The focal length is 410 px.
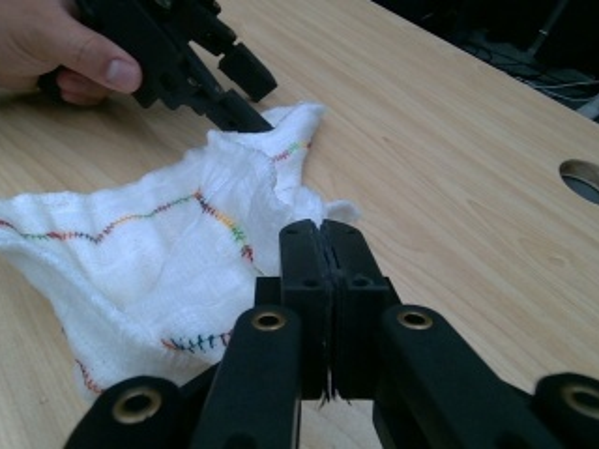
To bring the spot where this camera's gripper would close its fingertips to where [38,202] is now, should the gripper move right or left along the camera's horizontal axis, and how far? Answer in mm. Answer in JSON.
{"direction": "left", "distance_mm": 140}

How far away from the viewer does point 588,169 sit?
0.33 metres

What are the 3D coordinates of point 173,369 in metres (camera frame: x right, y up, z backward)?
(-0.049, -0.056, -0.156)

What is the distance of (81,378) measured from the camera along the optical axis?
163mm

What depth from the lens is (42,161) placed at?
241mm

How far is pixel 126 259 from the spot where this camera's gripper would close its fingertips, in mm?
125

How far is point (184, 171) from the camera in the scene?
238 mm

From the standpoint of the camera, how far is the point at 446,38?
1643 millimetres

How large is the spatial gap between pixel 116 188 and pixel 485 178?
9.63 inches

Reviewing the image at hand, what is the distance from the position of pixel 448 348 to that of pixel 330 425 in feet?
0.42

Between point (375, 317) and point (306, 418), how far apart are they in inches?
4.56

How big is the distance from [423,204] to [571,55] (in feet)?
6.61

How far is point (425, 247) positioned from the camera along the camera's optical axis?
24.2cm

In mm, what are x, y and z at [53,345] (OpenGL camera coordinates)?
(-109, -53, -175)

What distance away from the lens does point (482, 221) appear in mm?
263

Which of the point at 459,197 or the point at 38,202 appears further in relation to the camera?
the point at 459,197

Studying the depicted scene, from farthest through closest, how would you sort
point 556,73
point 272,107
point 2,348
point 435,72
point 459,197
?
point 556,73
point 435,72
point 272,107
point 459,197
point 2,348

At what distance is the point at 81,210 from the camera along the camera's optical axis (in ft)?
0.69

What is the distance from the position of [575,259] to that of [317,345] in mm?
242

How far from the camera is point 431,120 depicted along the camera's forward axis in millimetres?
326

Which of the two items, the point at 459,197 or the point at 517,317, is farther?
the point at 459,197

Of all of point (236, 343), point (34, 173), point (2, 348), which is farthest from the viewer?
point (34, 173)

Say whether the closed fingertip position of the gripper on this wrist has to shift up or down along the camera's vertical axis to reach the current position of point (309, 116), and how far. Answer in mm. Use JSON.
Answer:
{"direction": "up", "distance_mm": 78}

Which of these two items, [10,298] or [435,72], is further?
[435,72]

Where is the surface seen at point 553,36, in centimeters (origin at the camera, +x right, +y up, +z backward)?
(108.9, 80.9, -177.8)

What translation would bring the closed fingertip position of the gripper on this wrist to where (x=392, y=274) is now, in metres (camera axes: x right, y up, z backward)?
(0.046, -0.021, -0.114)
